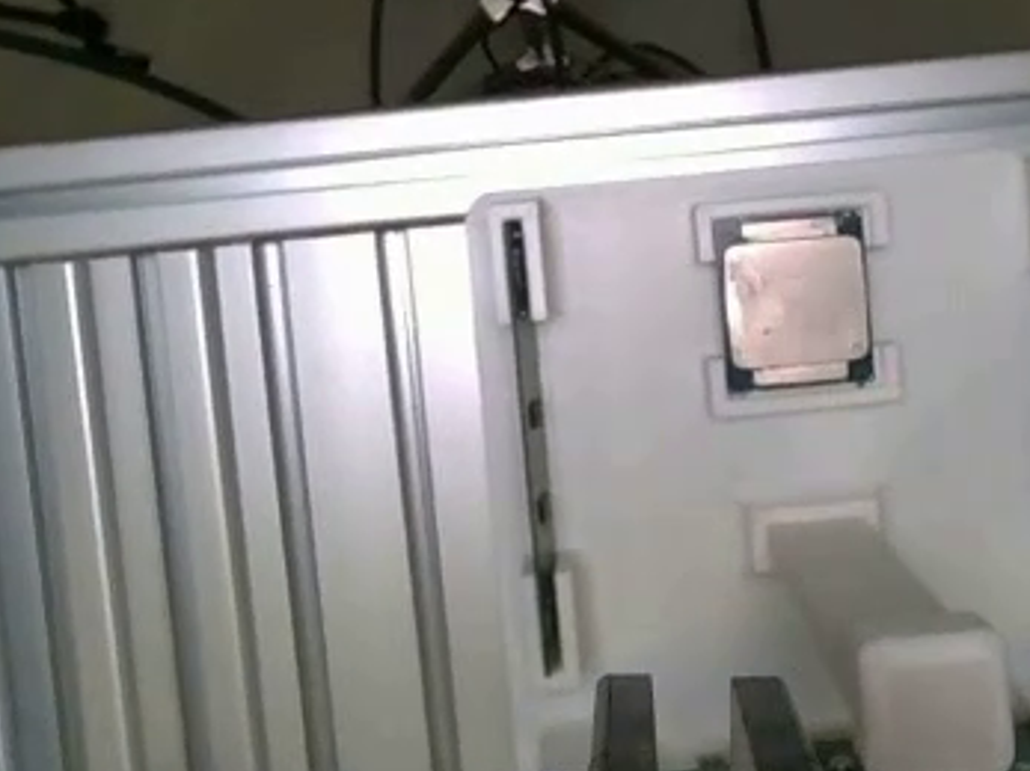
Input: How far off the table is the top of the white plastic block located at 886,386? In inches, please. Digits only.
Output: 0.7
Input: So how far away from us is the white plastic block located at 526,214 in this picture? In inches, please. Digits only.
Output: 13.3
